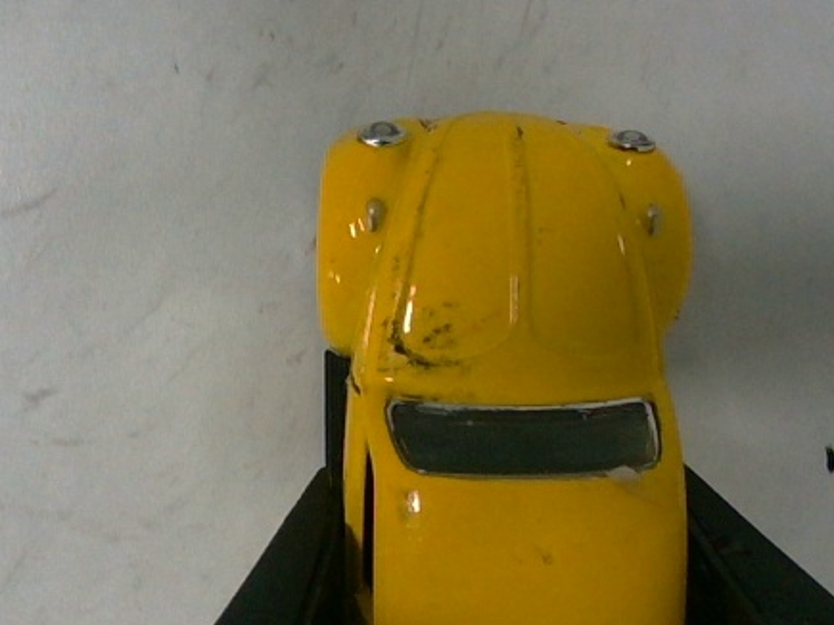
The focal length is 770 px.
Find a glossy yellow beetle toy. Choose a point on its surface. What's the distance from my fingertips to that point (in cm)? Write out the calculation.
Where the fingertips would meet: at (459, 489), depth ≈ 10.0 cm
Glossy yellow beetle toy: at (510, 424), depth ≈ 8.0 cm
Ahead = object depth - fingertip depth = 8.0 - 10.0 = -2.0 cm
Right of the fingertips ≈ 0.4 cm
Down from the fingertips ≈ -1.1 cm
Distance = √(ahead² + right² + down²) = √((-2.0)² + 0.4² + (-1.1)²) = 2.3 cm
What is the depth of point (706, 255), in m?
0.115
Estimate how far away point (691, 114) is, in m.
0.112
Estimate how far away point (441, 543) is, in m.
0.075
